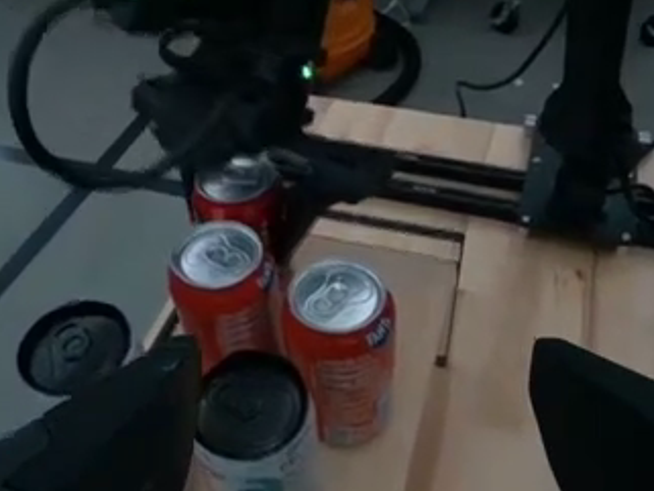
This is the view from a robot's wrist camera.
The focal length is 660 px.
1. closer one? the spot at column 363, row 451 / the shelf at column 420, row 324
the spot at column 363, row 451
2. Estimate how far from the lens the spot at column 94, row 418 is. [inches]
2.9 in
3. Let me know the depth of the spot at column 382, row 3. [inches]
114.7 in
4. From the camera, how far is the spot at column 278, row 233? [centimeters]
45.2 cm
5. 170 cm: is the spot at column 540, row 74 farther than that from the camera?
yes
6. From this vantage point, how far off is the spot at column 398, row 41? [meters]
2.592 m
